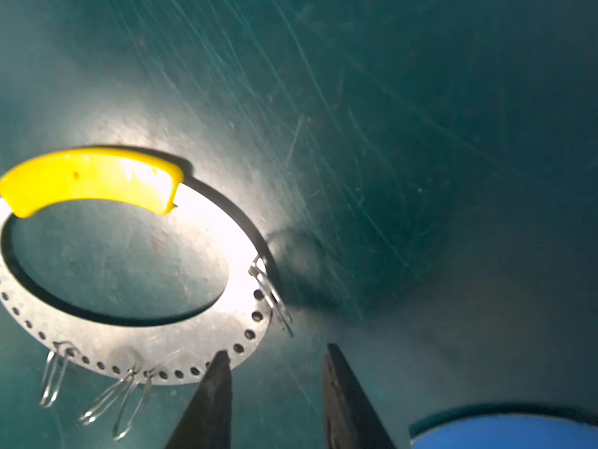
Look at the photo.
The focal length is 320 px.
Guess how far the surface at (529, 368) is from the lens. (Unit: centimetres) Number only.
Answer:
10.0
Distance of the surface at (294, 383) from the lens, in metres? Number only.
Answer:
0.121
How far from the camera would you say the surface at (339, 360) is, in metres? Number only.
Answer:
0.095
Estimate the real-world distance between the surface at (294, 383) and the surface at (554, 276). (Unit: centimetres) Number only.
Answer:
8.3
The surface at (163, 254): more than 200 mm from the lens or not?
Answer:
No.
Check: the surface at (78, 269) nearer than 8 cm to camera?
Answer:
No.
